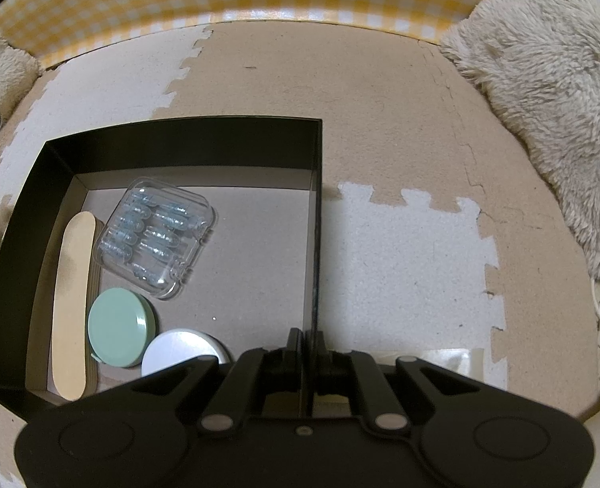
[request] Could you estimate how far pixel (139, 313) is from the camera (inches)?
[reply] It's 6.0 inches away.
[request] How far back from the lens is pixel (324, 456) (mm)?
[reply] Close to 44 millimeters.
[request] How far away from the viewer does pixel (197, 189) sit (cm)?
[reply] The depth is 20.4 centimeters.
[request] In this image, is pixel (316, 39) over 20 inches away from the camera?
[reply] No.
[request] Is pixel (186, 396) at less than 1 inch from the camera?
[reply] No.
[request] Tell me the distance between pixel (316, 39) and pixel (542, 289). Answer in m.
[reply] Estimated: 0.358 meters.
